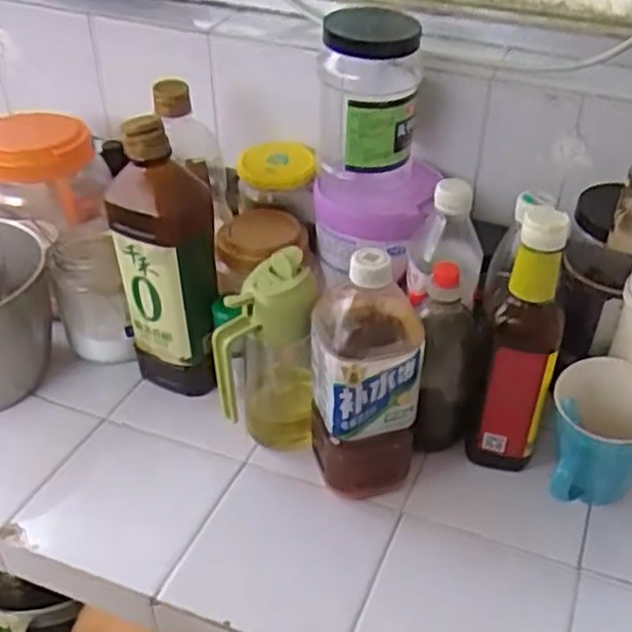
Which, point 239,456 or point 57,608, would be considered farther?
point 57,608

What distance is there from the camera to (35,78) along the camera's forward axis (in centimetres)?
92.7

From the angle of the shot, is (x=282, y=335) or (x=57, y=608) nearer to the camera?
(x=282, y=335)

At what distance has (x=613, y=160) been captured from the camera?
0.68m

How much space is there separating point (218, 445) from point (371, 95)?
13.77 inches

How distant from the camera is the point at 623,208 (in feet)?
1.80

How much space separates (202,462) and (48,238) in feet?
0.91

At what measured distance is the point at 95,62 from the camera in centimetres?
85.6

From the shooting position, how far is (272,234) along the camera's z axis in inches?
27.87

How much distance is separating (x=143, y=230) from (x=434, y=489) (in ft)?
1.12

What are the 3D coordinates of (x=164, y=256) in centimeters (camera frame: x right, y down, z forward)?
(-13.0, -5.1, 65.2)

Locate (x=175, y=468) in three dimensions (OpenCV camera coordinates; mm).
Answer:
(-131, 144, 704)

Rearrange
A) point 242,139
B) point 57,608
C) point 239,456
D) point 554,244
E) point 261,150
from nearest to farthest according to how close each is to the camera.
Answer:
point 554,244 < point 239,456 < point 261,150 < point 242,139 < point 57,608

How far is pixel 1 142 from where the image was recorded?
78.8 centimetres

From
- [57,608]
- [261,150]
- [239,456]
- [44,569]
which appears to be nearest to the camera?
[44,569]

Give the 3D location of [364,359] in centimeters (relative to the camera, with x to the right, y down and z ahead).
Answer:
(3.6, 3.2, 54.7)

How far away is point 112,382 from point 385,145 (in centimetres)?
37.0

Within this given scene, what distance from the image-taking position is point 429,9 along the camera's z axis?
788 millimetres

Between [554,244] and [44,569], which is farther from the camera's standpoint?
[44,569]

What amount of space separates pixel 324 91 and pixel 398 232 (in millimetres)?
143

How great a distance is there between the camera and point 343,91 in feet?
2.20

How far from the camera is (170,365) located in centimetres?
73.2

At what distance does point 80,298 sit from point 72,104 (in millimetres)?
313
